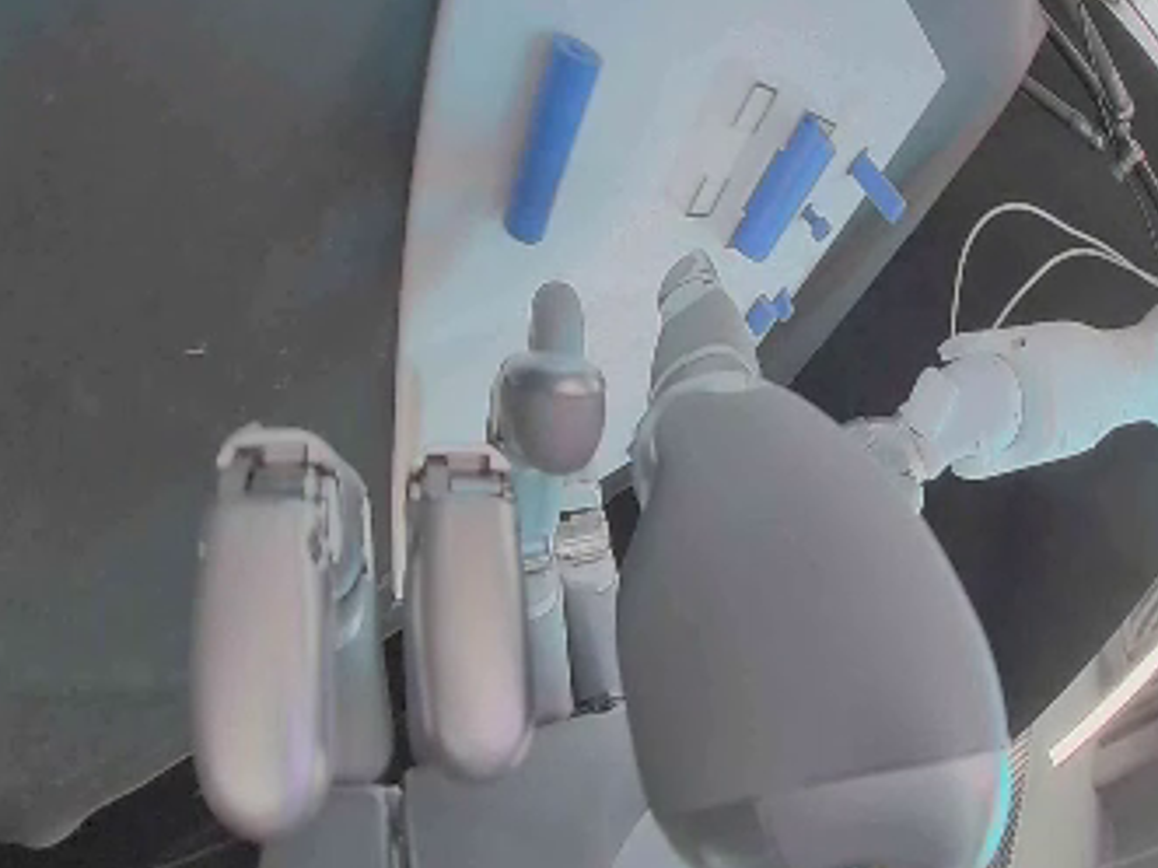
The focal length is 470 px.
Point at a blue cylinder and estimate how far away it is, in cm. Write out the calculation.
Location: (575, 64)
Edges: (525, 242), (579, 43)
Size in pixels = sqrt((579 - 525)^2 + (242 - 43)^2) = 206 px
True size: about 4.9 cm
Distance = focal length * true size / size in pixels = 470 * 4.9 / 206 = 11.2 cm
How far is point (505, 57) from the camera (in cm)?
10.2
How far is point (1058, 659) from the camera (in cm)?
82.0
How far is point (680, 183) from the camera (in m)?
0.184
